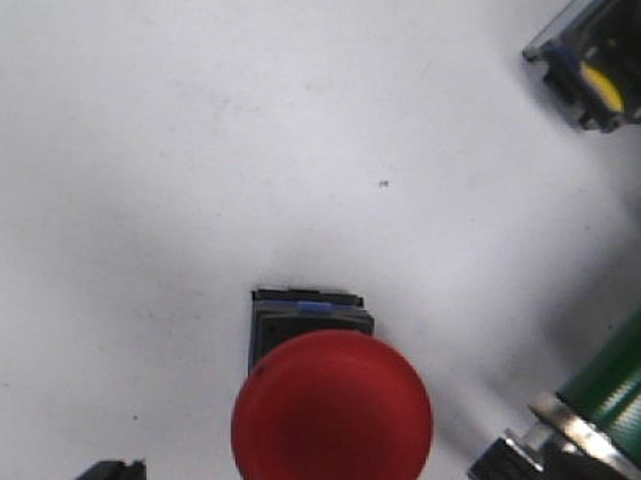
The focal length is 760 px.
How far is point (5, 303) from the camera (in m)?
0.204
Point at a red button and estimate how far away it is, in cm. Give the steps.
Location: (332, 410)
Endpoints: (233, 429), (431, 429)
Apparent size = 431 - 233 = 198 px
Physical size ≈ 3.8 cm
Depth = focal length · physical size / apparent size = 760 · 3.8 / 198 = 14.6 cm
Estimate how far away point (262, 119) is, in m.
0.205
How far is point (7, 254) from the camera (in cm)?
20.1
